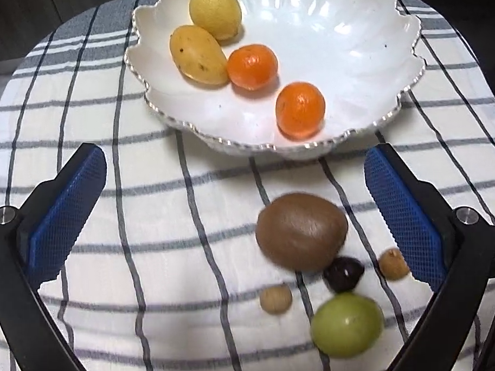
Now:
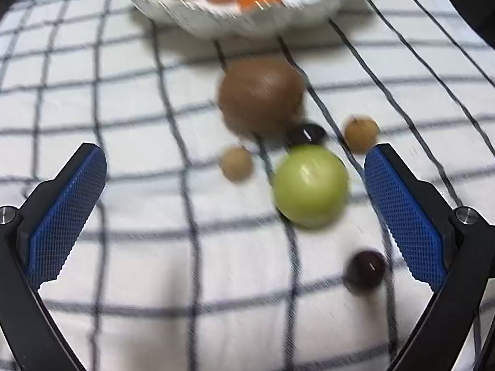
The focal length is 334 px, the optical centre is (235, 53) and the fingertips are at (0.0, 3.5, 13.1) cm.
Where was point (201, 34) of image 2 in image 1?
[234, 154]
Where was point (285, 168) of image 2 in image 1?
[325, 311]
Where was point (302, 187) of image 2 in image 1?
[342, 334]
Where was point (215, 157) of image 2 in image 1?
[254, 290]
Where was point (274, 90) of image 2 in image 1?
[318, 242]
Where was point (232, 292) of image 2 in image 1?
out of view
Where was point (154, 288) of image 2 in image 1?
out of view
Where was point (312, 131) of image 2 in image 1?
[351, 268]
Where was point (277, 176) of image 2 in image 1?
[316, 316]
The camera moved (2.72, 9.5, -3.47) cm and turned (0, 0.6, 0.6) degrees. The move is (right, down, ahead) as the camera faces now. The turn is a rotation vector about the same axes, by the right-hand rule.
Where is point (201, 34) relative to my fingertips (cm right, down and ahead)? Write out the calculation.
Same point in image 1: (234, 154)
Lens distortion: small
Corrected for the turn = (234, 154) rotated by (0, -0.6, -0.6) degrees = (232, 154)
Disparity in y = 154 - 34 = 120 px
Pixels from centre = 154 - 53 = 101 px
Depth = (focal length * move down - pixels from centre * move ahead) / disparity = (334 * 9.5 - 101 * (-3.47)) / 120 = (3173 - (-350.47)) / 120 = 3523.47 / 120 = 29.4 cm
Right of the camera = (x - centre x) * depth / focal length = (201 - 235) * 29.4 / 334 = -3.0 cm
Down from the camera = (y - centre y) * depth / focal length = (34 - 53) * 29.4 / 334 = -1.7 cm
From the fingertips = (right, down, depth) - fingertips = (-3.0, -1.7, 29.4) - (0.0, 3.5, 13.1) = (-3.0, -5.2, 16.3) cm
Would the fingertips close on that exact spot? no
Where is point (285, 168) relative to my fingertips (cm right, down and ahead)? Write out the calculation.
Same point in image 1: (325, 311)
Lens distortion: too large to triangulate
Depth ~ 18.1 cm
Right of the camera ~ 2.9 cm
Down from the camera ~ 6.5 cm
From the fingertips = (right, down, depth) - fingertips = (2.9, 6.5, 18.1) - (0.0, 3.5, 13.1) = (2.9, 3.0, 5.0) cm
Would the fingertips close on that exact spot? no
